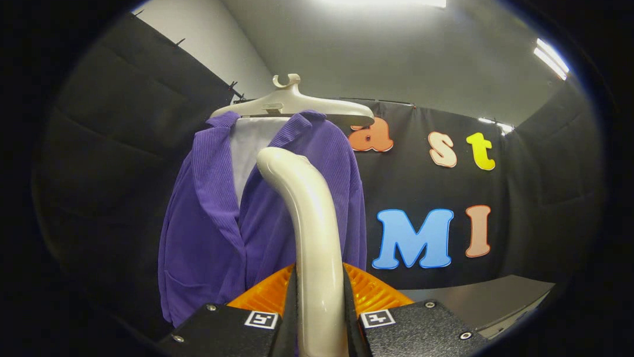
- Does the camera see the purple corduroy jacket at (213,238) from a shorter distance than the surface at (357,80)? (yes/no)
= Yes.
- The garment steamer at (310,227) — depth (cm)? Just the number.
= 12.8
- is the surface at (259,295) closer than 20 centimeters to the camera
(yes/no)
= Yes.
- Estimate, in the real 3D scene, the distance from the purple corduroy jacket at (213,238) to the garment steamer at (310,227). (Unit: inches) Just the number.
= 7.8
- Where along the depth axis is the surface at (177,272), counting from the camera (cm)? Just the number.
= 23.3
